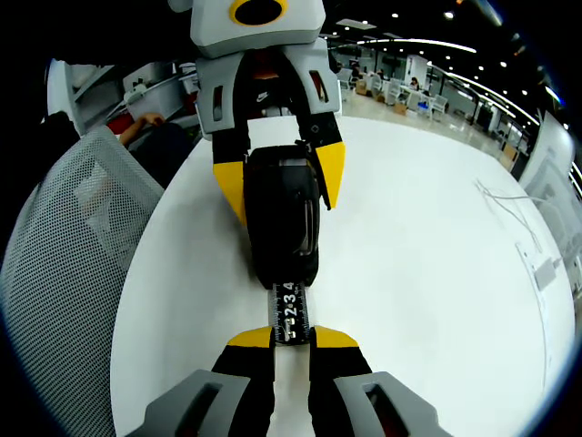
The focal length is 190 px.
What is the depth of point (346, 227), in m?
0.183
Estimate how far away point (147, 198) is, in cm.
24.0
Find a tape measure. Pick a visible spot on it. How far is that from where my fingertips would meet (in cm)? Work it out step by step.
Where the fingertips would meet: at (298, 319), depth ≈ 12.5 cm
Tape measure: at (287, 295), depth ≈ 12.9 cm
Forward = object depth − fingertip depth = 12.9 − 12.5 = 0.4 cm
Right of the fingertips ≈ -0.7 cm
Down from the fingertips ≈ -1.8 cm
Total distance = √(forward² + right² + down²) = √(0.4² + (-0.7)² + (-1.8)²) = 2.0 cm
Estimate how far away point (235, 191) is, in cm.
12.3
